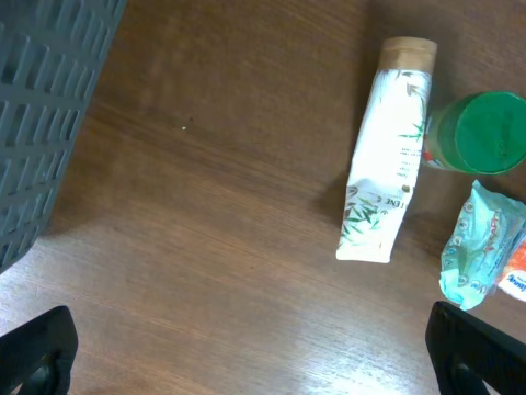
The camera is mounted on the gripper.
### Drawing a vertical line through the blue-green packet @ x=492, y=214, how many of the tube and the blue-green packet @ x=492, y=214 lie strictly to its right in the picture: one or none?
none

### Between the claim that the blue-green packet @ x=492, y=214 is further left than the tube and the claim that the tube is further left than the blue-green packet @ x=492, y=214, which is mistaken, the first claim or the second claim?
the first claim

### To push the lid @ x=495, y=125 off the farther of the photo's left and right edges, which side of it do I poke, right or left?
right

